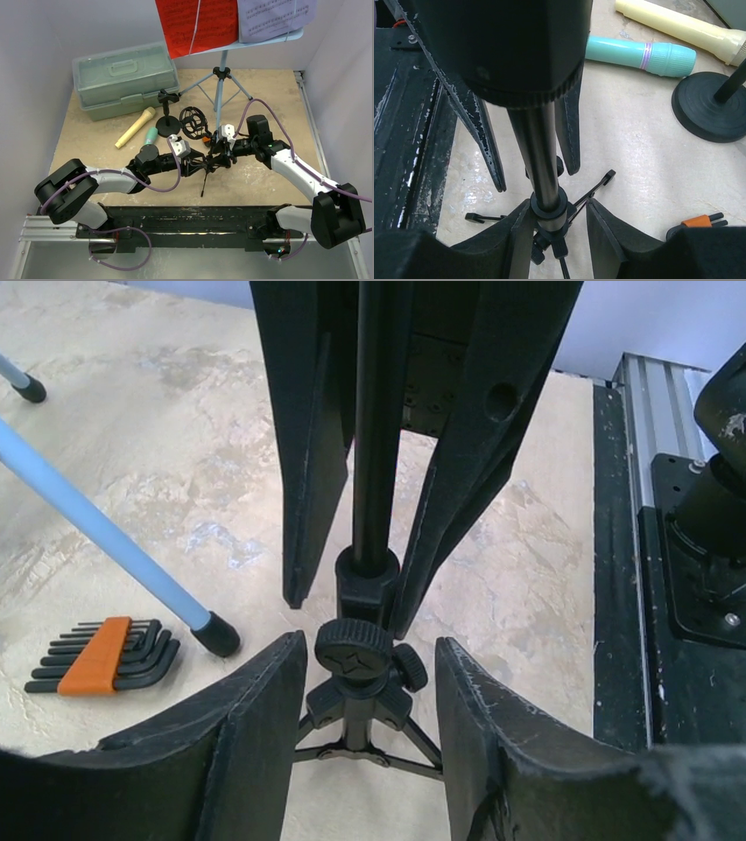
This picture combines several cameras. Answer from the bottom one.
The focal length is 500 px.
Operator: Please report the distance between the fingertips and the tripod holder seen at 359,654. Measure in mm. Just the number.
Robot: 6
